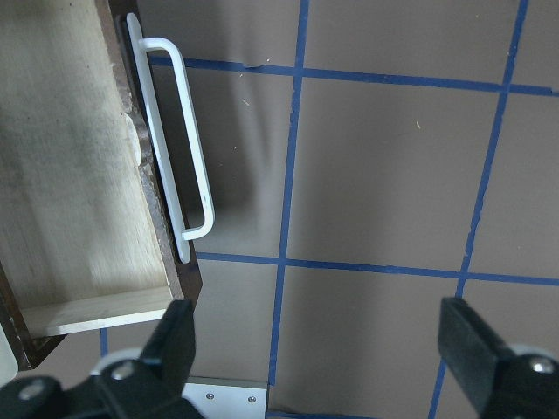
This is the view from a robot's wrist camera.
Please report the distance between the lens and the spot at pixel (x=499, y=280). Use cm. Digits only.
53.8
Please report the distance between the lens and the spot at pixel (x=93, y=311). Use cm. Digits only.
38.2
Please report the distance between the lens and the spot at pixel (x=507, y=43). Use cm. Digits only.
45.3
